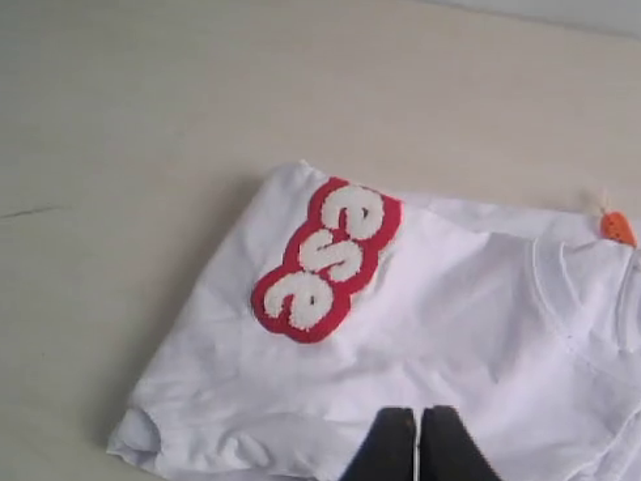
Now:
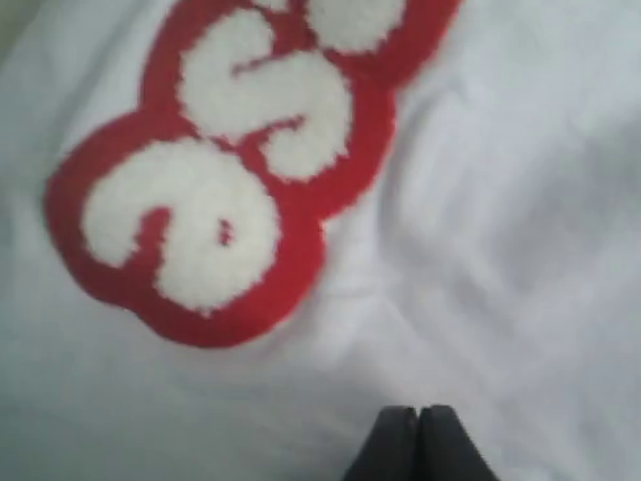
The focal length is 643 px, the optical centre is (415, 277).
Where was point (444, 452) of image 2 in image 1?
on the gripper
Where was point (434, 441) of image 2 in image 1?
on the gripper
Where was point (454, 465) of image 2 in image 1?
on the gripper
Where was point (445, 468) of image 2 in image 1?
on the gripper
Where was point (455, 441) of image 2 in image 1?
on the gripper
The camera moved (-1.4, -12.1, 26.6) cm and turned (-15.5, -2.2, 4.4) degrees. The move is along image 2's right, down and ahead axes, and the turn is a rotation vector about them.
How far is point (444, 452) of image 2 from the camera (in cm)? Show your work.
In image 1: it moves with the camera, so can't triangulate
Depth by eye ≈ 9.7 cm
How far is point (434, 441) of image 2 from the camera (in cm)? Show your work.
In image 1: it moves with the camera, so can't triangulate
Depth by eye ≈ 10.0 cm
